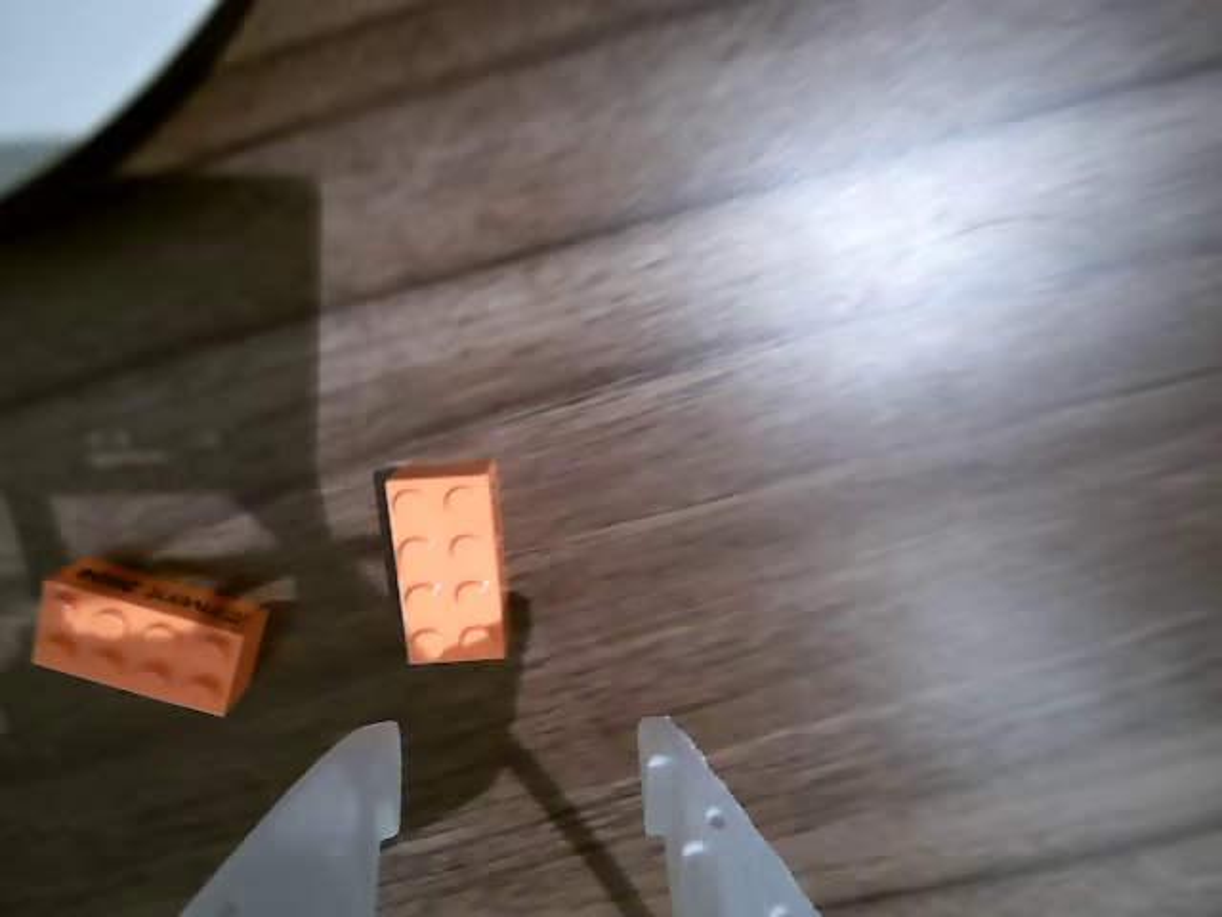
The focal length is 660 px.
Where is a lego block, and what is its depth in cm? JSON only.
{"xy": [134, 631], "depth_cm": 12.3}
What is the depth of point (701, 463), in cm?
13.1
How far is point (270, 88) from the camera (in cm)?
11.8
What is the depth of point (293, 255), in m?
0.12
